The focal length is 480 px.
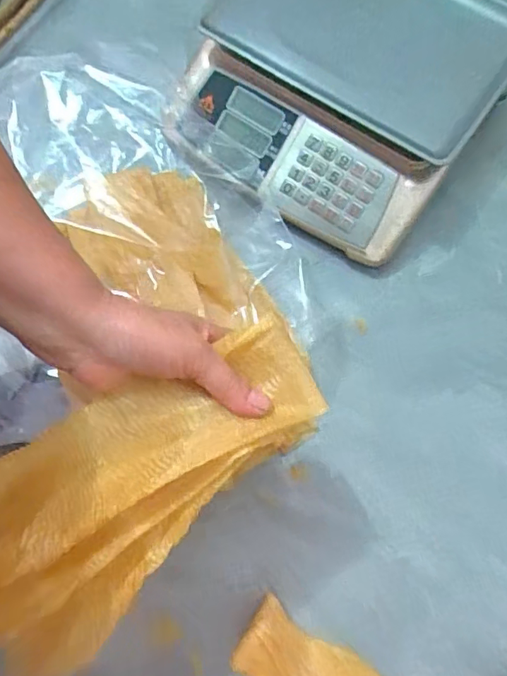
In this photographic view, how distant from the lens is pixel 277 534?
0.503 m

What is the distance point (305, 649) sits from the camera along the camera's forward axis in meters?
0.452

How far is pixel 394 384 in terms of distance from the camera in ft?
1.782

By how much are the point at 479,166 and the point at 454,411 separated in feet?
1.019

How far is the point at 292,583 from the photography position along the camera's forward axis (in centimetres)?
49.1

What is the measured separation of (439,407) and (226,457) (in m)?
0.326

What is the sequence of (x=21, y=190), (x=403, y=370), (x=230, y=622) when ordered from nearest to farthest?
(x=21, y=190) < (x=230, y=622) < (x=403, y=370)

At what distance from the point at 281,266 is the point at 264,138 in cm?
15.9

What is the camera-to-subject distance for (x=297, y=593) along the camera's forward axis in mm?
487

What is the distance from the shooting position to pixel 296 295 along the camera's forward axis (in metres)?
0.574

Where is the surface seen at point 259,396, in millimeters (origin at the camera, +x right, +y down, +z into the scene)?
(4, 38, 316)

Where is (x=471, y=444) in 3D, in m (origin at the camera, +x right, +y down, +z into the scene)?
(0.239, 0.117, 0.523)

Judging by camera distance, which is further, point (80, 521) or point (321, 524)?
point (321, 524)

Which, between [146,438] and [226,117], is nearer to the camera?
[146,438]

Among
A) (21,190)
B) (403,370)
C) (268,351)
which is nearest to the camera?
(21,190)

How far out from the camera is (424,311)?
0.568 meters

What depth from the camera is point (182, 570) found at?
0.488 meters

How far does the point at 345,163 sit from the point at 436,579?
0.458 m

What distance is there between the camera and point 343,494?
0.513 metres

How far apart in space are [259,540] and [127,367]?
293mm

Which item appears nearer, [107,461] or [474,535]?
[107,461]

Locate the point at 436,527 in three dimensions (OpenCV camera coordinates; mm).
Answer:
(193, 200, 501)

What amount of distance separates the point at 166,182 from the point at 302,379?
337 mm
